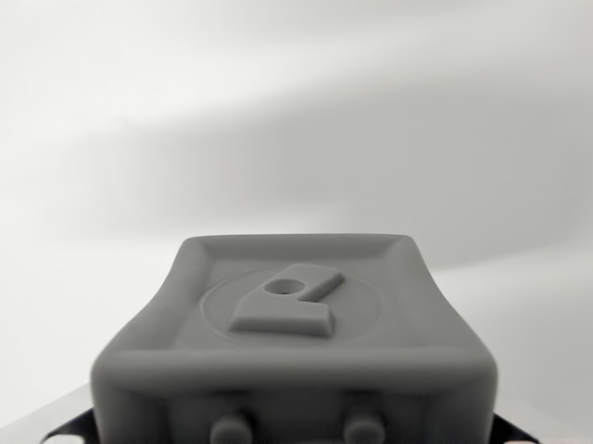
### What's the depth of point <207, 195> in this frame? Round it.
18 centimeters.

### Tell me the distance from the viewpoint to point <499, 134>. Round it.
18 centimeters.

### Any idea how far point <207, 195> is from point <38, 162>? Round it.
7 centimeters.

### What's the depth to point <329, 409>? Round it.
7 centimeters.

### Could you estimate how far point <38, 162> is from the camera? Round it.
18 centimeters.

